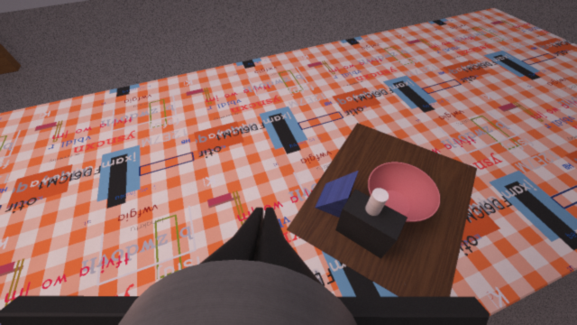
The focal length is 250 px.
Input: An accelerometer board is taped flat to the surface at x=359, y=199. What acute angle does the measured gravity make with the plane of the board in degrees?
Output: 90°
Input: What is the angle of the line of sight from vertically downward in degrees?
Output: 38°
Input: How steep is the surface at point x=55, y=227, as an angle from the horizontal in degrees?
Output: 0°
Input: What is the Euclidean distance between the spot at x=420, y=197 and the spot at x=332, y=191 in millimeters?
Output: 127 millimetres
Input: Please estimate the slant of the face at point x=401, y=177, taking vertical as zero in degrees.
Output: 32°
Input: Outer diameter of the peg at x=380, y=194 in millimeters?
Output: 17 millimetres
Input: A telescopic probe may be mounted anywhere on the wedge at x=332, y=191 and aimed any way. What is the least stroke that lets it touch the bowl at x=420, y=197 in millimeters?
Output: 17 millimetres
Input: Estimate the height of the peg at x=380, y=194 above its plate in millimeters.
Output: 33 millimetres
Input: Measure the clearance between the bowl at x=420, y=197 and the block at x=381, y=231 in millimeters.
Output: 5 millimetres
